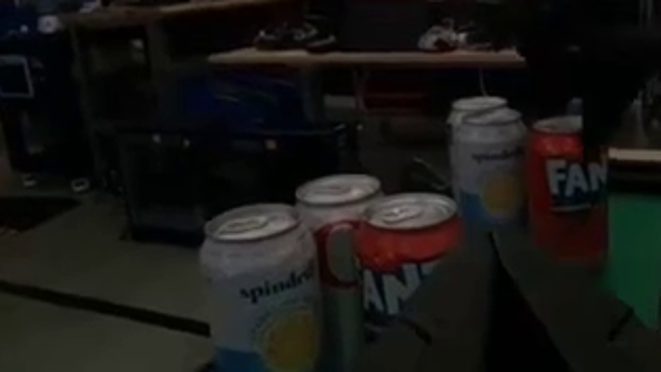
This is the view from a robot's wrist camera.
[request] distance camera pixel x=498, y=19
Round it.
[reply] Approximately 0.49 meters
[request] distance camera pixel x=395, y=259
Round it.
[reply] Approximately 0.37 meters
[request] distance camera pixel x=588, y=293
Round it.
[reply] Approximately 0.08 meters
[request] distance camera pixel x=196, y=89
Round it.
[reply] Approximately 3.55 meters
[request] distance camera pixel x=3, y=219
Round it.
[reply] Approximately 3.79 meters
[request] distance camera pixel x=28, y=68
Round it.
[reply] Approximately 4.03 meters
